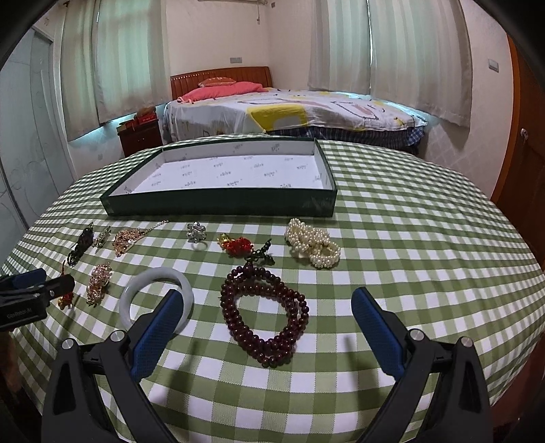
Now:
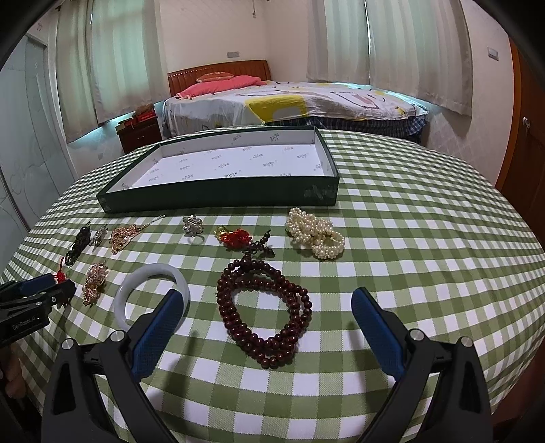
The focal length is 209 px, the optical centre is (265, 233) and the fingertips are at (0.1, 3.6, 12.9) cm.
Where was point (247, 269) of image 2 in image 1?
[248, 275]
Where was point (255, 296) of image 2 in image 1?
[256, 300]
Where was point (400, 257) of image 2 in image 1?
[393, 267]
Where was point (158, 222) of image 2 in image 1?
[162, 227]
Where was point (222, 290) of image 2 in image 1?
[225, 294]
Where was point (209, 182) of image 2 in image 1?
[212, 191]
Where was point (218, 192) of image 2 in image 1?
[220, 200]
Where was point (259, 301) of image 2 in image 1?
[260, 305]
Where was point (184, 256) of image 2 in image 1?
[188, 261]
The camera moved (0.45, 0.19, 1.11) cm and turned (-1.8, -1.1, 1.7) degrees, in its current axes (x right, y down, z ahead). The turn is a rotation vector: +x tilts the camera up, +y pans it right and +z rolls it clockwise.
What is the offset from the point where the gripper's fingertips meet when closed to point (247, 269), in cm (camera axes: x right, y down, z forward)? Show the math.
In image 1: (248, 275)
Lens distortion: small
With the camera's turn undone = (248, 275) rotated by (1.8, 1.1, -1.7) degrees = (253, 269)
Disparity in x = 253 - 247 = 6 px, too small to triangulate
Estimated depth ≈ 15.0 cm
Right of the camera = (x - centre x) × depth / focal length = (247 - 265) × 15.0 / 209 = -1.3 cm
Down from the camera = (y - centre y) × depth / focal length = (269 - 233) × 15.0 / 209 = 2.6 cm
Offset = (right, down, depth) - fingertips = (-1.3, 2.6, 15.0) - (0.1, 3.6, 12.9) = (-1.4, -1.0, 2.1) cm
Would the fingertips close on that exact spot? no
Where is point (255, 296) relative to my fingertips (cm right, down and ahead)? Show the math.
In image 1: (256, 300)
Lens distortion: small
With the camera's turn undone = (256, 300) rotated by (1.8, 1.1, -1.7) degrees = (262, 293)
Disparity in x = 262 - 255 = 7 px, too small to triangulate
Estimated depth ≈ 14.3 cm
Right of the camera = (x - centre x) × depth / focal length = (255 - 265) × 14.3 / 209 = -0.7 cm
Down from the camera = (y - centre y) × depth / focal length = (296 - 233) × 14.3 / 209 = 4.3 cm
Offset = (right, down, depth) - fingertips = (-0.7, 4.3, 14.3) - (0.1, 3.6, 12.9) = (-0.8, 0.7, 1.4) cm
Would the fingertips close on that exact spot? maybe
